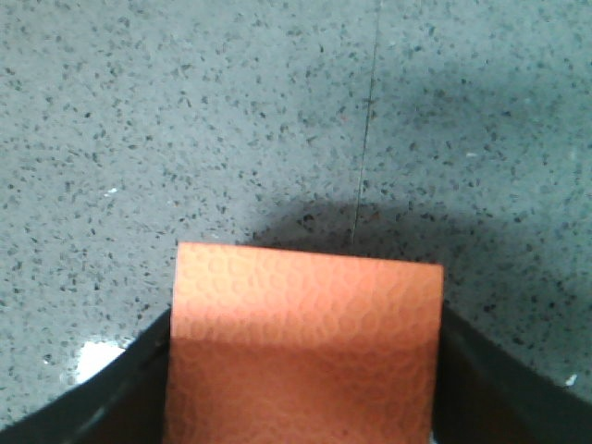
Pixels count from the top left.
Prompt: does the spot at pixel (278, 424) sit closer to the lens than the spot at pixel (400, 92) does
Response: yes

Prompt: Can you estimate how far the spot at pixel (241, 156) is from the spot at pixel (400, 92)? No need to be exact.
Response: 64 mm

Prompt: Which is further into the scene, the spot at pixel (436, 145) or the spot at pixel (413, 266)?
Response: the spot at pixel (436, 145)

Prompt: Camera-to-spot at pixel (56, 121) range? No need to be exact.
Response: 180 mm

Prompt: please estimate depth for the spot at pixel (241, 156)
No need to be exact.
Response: 173 mm

